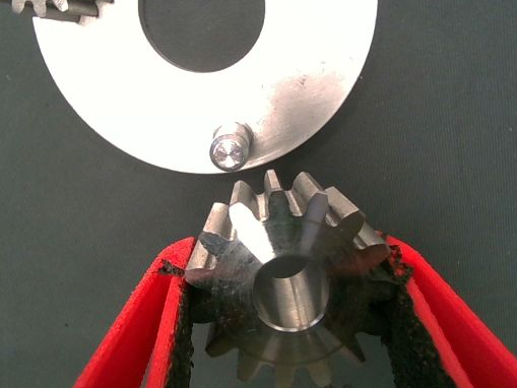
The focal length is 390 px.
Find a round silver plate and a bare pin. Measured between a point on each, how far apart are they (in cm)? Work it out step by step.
Round silver plate: at (315, 57), depth ≈ 16.0 cm
Bare pin: at (227, 148), depth ≈ 14.5 cm
Offset in the image plane ≈ 5.1 cm
Depth offset = 16.0 - 14.5 = 1.5 cm
Total distance = √(offset in the image plane² + depth offset²) = √(5.1² + 1.5²) = 5.3 cm
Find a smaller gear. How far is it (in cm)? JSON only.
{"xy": [288, 288], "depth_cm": 8.0}
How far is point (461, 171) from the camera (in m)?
0.18
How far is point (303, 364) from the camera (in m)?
0.08
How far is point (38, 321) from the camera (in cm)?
20.1
